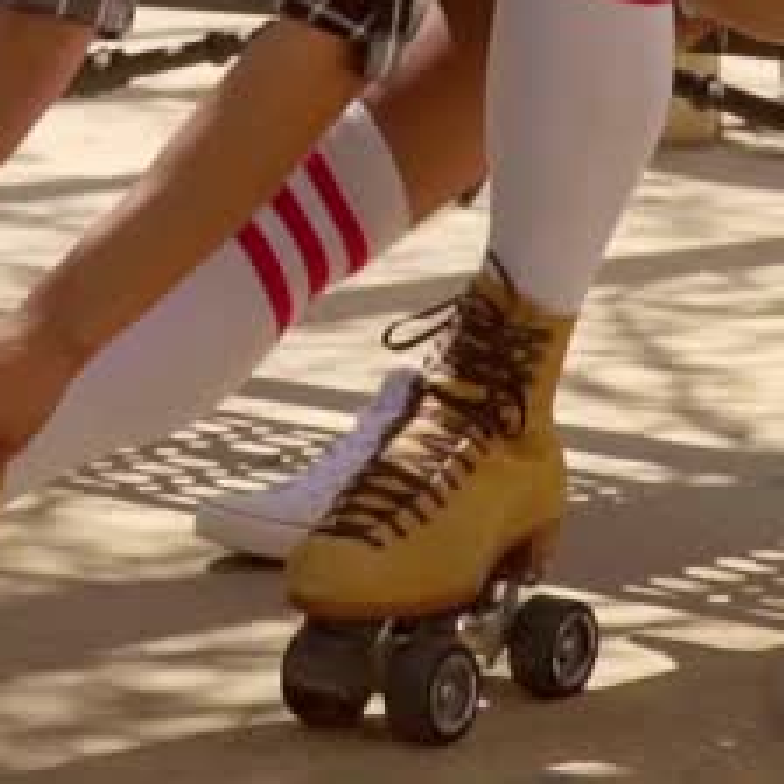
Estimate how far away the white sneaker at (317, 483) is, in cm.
339.1
